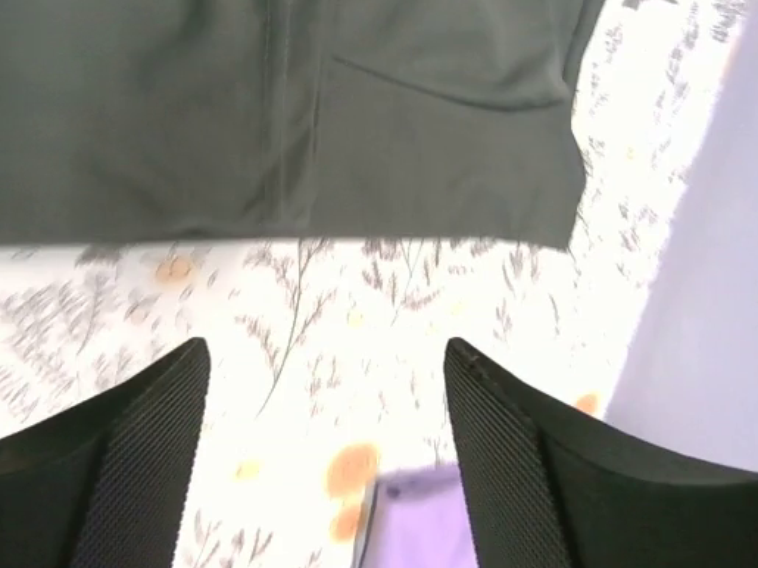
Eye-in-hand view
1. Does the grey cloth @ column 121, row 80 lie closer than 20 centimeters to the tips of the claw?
Yep.
